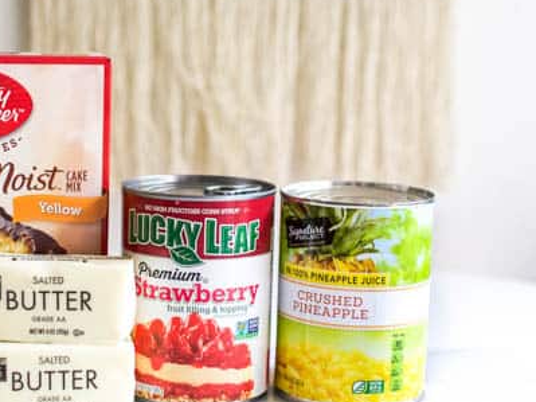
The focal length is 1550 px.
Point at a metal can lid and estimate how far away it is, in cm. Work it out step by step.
Position in the image: (198, 187)
Endpoints: (122, 186), (274, 188)
Size in the image = sqrt((274 - 122)**2 + (188 - 186)**2) = 152 px
Real size ~ 8.5 cm
Depth = focal length * real size / size in the image = 1550 * 8.5 / 152 = 86.7 cm
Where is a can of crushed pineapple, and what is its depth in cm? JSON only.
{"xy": [353, 295], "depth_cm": 82.6}
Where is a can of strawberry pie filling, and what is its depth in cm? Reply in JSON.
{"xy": [200, 288], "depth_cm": 82.9}
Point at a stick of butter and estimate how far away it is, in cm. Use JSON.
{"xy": [51, 299], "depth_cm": 81.2}
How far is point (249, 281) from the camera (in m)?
0.838
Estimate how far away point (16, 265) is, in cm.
81.7
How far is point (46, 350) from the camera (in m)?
0.815
